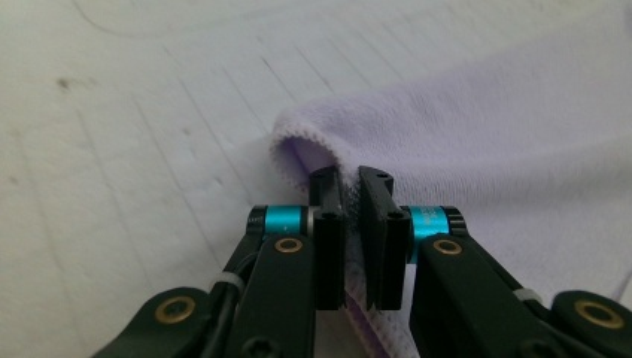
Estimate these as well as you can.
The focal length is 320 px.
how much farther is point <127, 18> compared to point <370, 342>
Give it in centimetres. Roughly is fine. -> Just about 7 cm.
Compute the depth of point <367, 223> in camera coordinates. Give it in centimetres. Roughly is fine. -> Close to 9 cm.
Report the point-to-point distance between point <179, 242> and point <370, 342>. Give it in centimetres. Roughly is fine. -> 7 cm or so.
